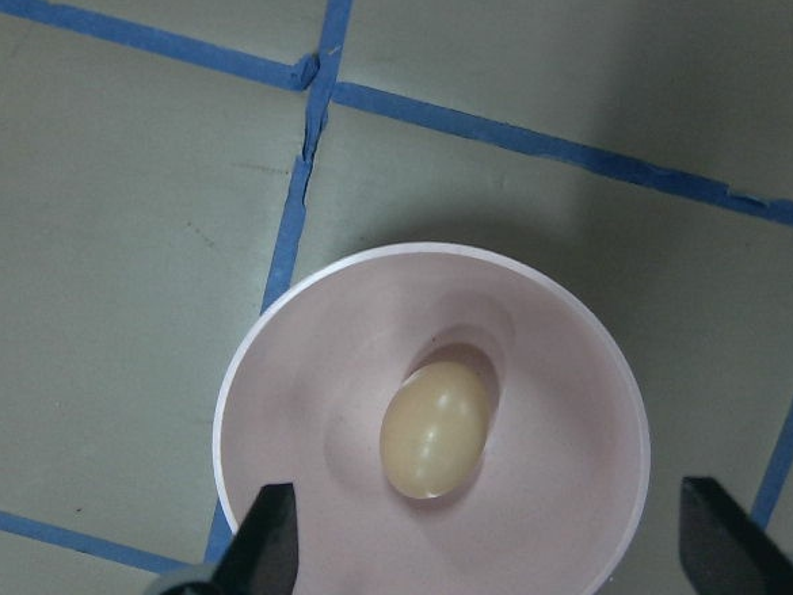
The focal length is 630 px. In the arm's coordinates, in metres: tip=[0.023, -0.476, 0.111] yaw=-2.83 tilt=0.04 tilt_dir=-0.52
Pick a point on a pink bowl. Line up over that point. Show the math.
Pink bowl: at (544, 519)
Where the gripper would land: (473, 397)
Offset right in the picture: about 0.027 m
Offset up in the picture: about -0.050 m
Picture right, in the arm's axes = (cos(yaw), sin(yaw)) = (cos(-2.83), sin(-2.83)) = (-0.952, -0.307)
Picture up, in the arm's axes = (-sin(yaw), cos(yaw)) = (0.307, -0.952)
Move = offset right * picture right + offset up * picture up = 0.027 * (-0.952, -0.307) + (-0.050) * (0.307, -0.952) = (-0.041, 0.039) m
Goal = tip + move = (0.023, -0.476) + (-0.041, 0.039) = (-0.018, -0.437) m
Distance to move = sqrt((-0.041)^2 + 0.039^2) = 0.057 m
Already lined up (within 0.02 m)? 0.057 >= 0.02, so no
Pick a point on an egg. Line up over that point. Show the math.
Egg: at (435, 419)
Where the gripper would land: (473, 397)
Offset right in the picture: about -0.015 m
Offset up in the picture: about -0.007 m
Picture right, in the arm's axes = (cos(yaw), sin(yaw)) = (cos(-2.83), sin(-2.83)) = (-0.952, -0.307)
Picture up, in the arm's axes = (-sin(yaw), cos(yaw)) = (0.307, -0.952)
Move = offset right * picture right + offset up * picture up = -0.015 * (-0.952, -0.307) + (-0.007) * (0.307, -0.952) = (0.012, 0.011) m
Goal = tip + move = (0.023, -0.476) + (0.012, 0.011) = (0.035, -0.465) m
Distance to move = sqrt(0.012^2 + 0.011^2) = 0.016 m
Already lined up (within 0.02 m)? 0.016 < 0.02, so yes
